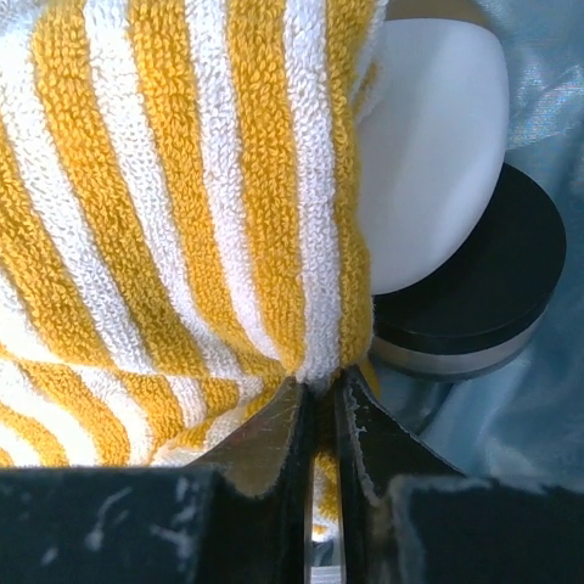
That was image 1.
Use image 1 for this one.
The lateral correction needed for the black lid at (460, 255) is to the right.
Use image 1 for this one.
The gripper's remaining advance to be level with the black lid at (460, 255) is 1.4 centimetres.
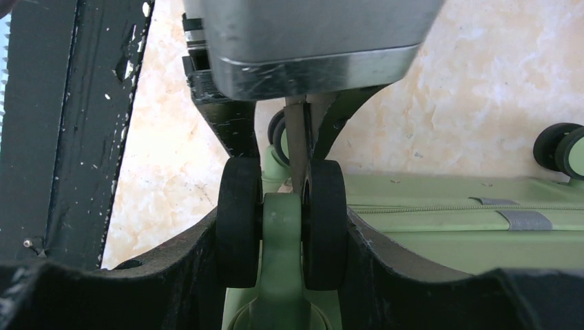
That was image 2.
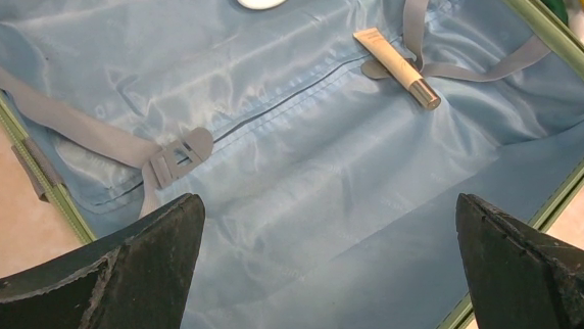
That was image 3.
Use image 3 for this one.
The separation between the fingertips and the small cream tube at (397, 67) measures 32.1 centimetres.
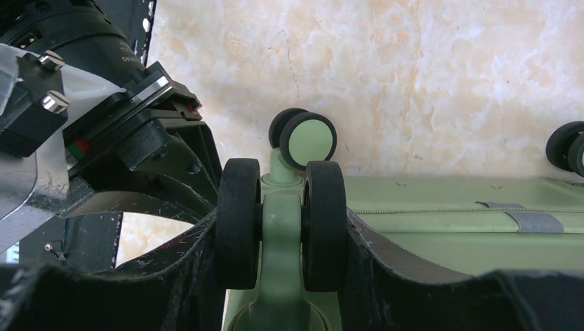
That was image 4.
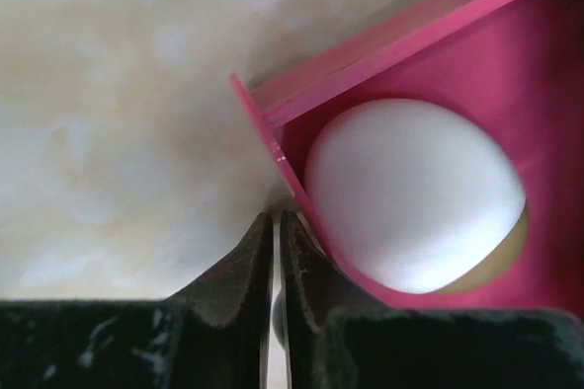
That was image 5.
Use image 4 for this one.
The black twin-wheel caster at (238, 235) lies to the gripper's left.
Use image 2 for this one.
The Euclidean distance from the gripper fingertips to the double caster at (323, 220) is 5.0 centimetres.
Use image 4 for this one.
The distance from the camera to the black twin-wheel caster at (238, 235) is 10.0 centimetres.
